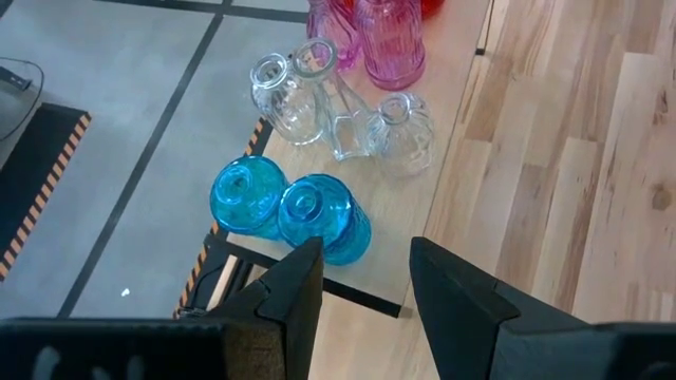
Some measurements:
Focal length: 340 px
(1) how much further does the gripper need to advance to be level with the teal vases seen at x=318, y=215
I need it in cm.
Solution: 12.9
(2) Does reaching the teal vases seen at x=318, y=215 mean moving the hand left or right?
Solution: left
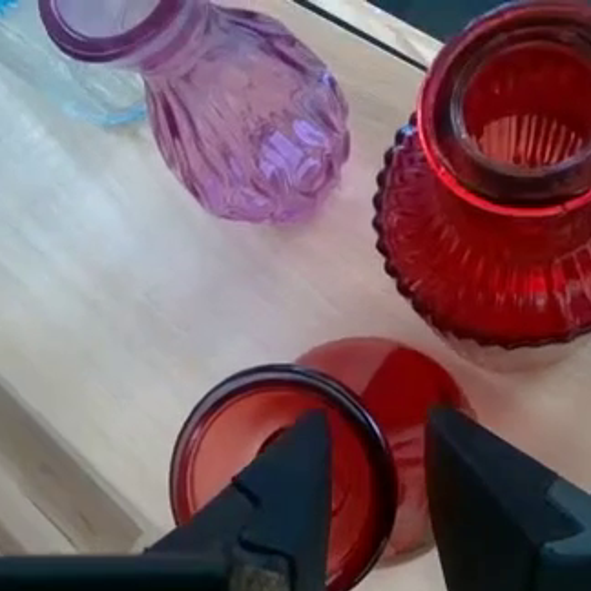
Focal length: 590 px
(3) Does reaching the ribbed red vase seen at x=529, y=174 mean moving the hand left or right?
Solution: right
